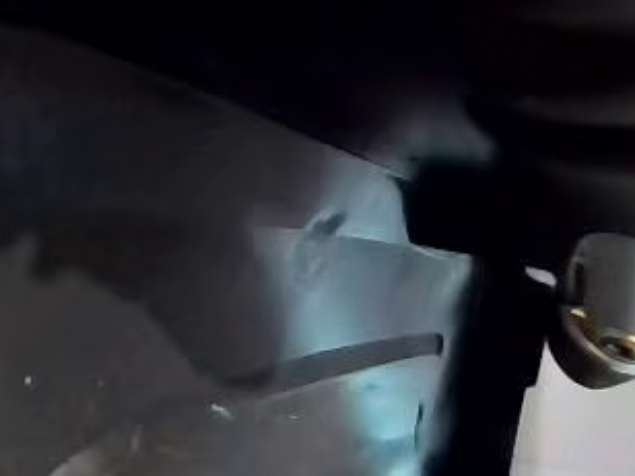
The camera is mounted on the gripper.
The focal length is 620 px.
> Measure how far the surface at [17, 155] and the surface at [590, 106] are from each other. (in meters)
about 0.064 m
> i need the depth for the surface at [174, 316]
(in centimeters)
about 8.7 cm
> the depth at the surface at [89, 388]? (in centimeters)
about 7.7 cm
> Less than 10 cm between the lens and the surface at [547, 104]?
yes
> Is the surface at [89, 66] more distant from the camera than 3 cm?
yes
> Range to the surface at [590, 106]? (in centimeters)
about 7.4 cm
